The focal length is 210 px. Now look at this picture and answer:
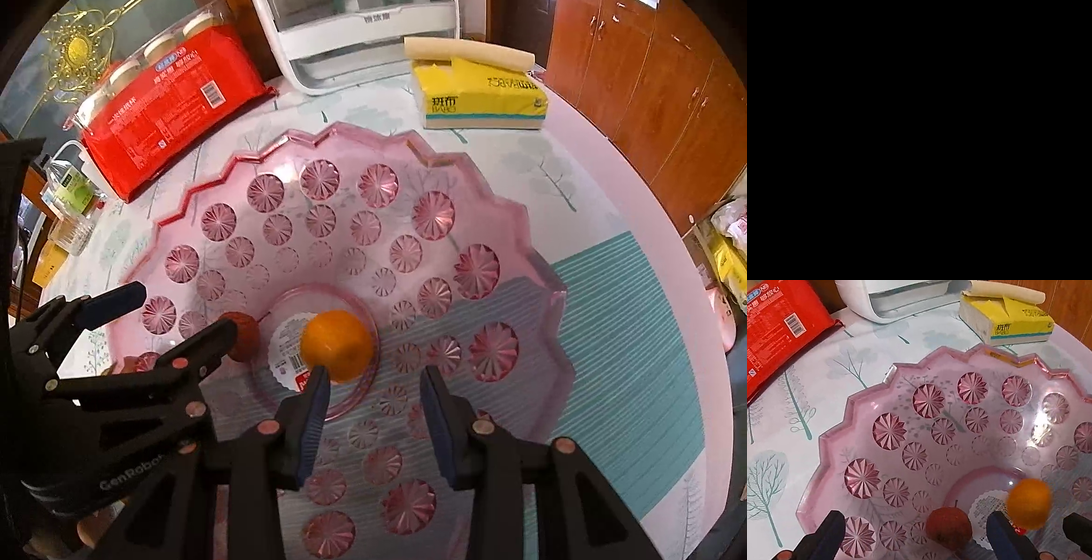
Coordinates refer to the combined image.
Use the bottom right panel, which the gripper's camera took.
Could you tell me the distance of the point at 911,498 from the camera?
0.159 meters

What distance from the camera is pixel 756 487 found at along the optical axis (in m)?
0.186

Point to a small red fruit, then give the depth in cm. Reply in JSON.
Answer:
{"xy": [949, 527], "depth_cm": 13.2}

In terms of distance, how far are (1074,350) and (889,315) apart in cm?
34.3

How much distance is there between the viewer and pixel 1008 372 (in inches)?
7.14

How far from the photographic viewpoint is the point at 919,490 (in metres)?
0.165

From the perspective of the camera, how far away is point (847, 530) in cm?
11.6

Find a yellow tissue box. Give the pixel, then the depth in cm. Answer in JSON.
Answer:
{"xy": [1013, 320], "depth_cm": 25.8}

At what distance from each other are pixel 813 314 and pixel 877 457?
297mm

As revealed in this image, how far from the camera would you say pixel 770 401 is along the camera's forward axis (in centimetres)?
26.5

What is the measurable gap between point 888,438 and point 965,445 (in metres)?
0.071

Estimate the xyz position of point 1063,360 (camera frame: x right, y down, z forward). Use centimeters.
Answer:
(23.7, -11.1, 28.0)

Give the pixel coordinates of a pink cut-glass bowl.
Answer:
(881, 432)

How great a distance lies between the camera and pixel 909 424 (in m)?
0.173

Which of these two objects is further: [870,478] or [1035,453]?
[1035,453]

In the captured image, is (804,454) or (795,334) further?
(795,334)

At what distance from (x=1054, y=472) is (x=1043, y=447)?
2.6cm

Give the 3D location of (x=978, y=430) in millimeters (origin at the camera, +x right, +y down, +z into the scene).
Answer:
(55, 9, 190)

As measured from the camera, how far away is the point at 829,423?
0.749 ft

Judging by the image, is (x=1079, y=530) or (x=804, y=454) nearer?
(x=1079, y=530)
